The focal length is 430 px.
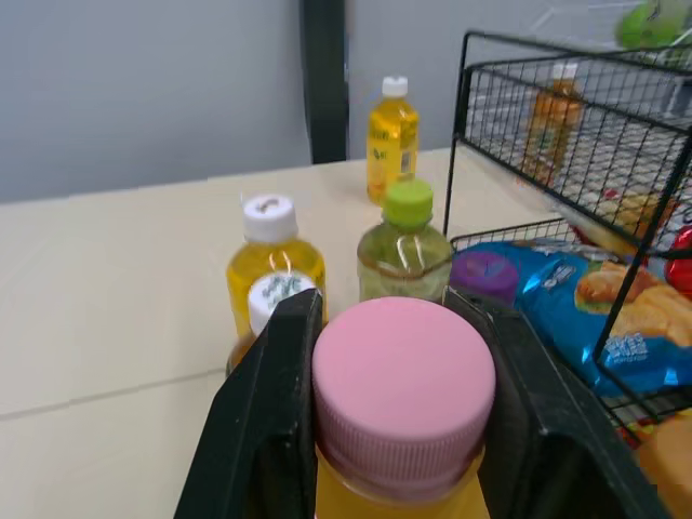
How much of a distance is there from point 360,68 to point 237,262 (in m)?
0.634

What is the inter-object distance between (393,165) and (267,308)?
15.10 inches

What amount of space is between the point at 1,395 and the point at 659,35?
769 millimetres

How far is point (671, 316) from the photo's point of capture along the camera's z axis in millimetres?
275

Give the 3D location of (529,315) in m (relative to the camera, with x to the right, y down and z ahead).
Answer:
(0.133, 0.040, 0.309)

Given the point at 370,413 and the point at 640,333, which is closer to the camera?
the point at 370,413

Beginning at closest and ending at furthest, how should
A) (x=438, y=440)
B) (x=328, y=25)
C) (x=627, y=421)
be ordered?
1. (x=438, y=440)
2. (x=627, y=421)
3. (x=328, y=25)

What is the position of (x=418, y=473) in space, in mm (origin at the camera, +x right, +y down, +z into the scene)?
(11, 32, 63)

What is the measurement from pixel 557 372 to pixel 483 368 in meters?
0.011

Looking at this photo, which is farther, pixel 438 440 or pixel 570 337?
pixel 570 337

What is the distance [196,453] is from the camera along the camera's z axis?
58mm

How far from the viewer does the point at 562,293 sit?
0.288 m

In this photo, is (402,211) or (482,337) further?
(402,211)

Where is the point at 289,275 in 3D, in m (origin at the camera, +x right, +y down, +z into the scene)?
(-0.028, 0.007, 0.205)

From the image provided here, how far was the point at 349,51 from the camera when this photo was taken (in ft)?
2.495

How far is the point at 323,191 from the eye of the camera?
23.96 inches

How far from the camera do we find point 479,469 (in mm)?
73

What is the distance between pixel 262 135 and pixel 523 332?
795 millimetres

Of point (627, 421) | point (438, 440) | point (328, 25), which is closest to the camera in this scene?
point (438, 440)

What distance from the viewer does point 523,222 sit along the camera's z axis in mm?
527

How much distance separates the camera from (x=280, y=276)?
20.4 centimetres

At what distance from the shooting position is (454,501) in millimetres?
72
